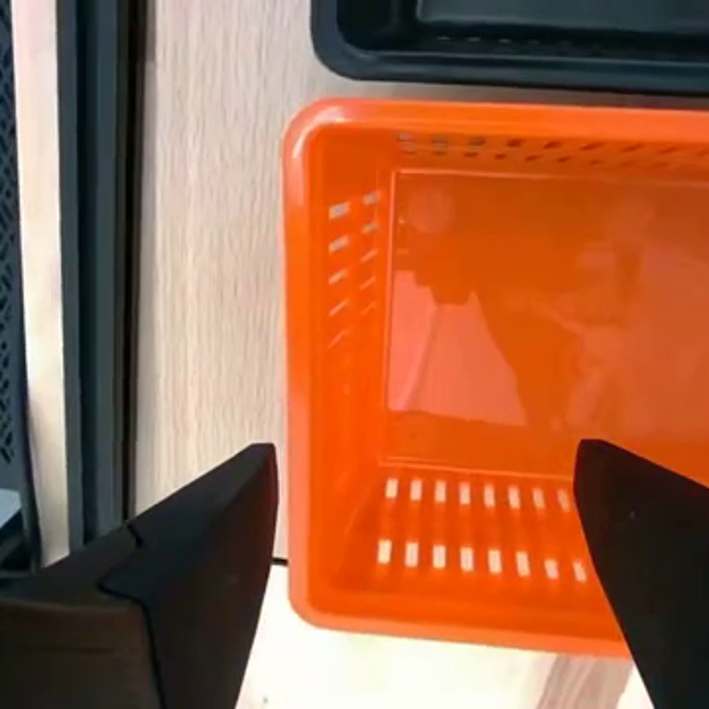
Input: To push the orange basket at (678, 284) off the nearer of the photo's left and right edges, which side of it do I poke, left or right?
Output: left
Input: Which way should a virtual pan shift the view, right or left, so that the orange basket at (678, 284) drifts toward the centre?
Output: right
